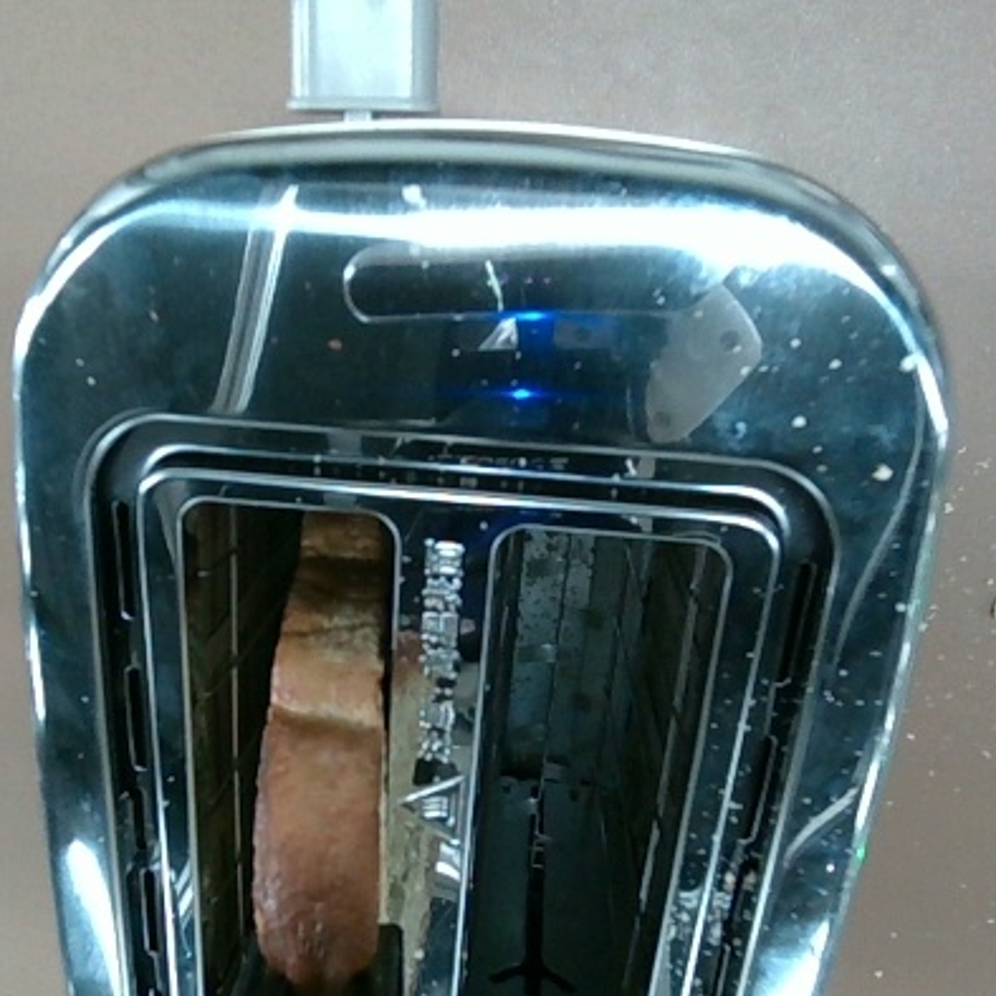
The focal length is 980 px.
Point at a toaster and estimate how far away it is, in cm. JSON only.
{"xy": [618, 377], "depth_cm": 13.9}
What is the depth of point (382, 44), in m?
0.18
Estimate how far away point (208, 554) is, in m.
0.17
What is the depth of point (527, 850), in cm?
21.2
